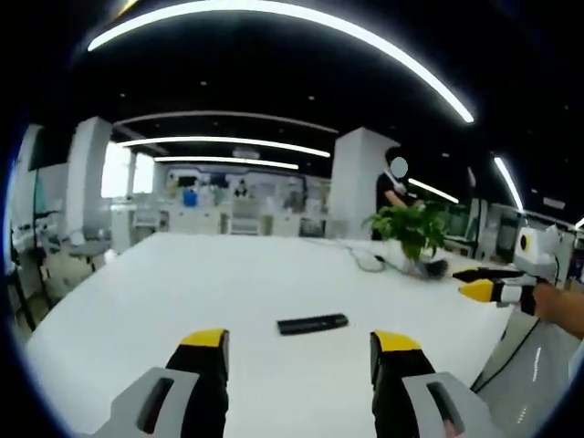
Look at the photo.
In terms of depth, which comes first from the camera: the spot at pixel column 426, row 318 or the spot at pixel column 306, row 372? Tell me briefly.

The spot at pixel column 306, row 372 sits closer.

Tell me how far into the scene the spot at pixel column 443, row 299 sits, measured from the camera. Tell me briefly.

Looks like 19.6 inches.

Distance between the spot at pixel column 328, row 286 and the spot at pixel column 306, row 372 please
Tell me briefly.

The distance is about 13.6 inches.

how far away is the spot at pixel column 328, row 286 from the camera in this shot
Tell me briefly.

Its depth is about 22.5 inches.

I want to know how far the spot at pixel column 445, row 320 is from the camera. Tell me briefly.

That's 14.8 inches.

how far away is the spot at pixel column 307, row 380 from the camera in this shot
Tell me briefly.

I'd estimate 8.8 inches.

